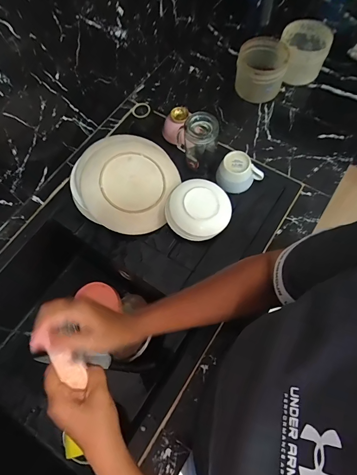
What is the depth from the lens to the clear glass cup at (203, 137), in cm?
69.5
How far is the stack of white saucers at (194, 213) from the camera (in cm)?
68.4
